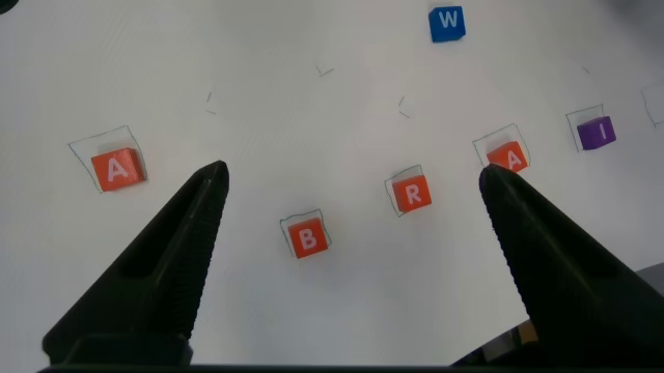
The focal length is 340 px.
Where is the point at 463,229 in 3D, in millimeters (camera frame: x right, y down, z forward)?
(144, 46, 349)

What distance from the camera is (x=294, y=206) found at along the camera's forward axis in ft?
1.04

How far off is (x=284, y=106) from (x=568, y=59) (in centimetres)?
32.6

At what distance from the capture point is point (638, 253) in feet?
1.29

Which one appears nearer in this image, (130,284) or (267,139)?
(130,284)

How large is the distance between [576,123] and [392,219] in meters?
0.24

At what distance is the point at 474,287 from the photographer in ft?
1.15

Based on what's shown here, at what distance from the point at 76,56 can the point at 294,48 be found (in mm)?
186

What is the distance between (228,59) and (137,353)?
29.0 cm

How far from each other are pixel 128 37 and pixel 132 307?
0.983 feet

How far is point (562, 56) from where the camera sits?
373 mm

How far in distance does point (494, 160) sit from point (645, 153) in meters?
0.21

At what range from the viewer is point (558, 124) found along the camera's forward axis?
14.66 inches

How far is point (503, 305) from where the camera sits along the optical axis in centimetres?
35.9

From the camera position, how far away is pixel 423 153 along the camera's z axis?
0.34 m

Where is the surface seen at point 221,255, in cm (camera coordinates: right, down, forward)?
(-9.5, 6.4, 30.4)

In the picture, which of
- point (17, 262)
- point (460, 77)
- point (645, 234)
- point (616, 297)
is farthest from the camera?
point (645, 234)

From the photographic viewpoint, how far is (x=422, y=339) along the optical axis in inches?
13.41

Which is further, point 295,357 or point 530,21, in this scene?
point 530,21

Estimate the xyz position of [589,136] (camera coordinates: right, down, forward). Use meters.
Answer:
(0.293, -0.055, 0.368)

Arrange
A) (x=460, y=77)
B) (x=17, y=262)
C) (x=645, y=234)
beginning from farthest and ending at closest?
(x=645, y=234) > (x=460, y=77) > (x=17, y=262)

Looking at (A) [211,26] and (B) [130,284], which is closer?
(B) [130,284]

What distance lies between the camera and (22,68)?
0.27 meters
